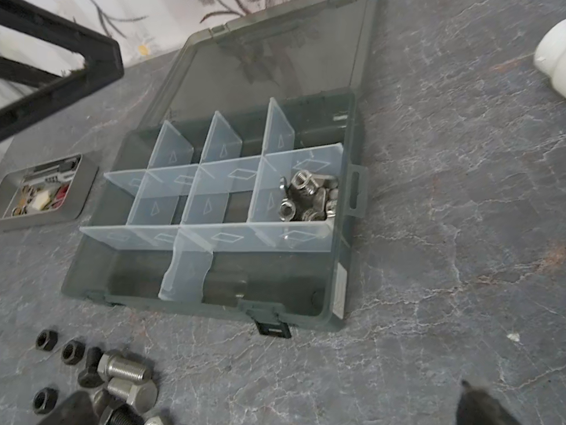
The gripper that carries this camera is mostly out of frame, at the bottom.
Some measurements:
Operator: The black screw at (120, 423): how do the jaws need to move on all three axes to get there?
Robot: 13.1 cm left, then 23.0 cm down, then 15.8 cm forward.
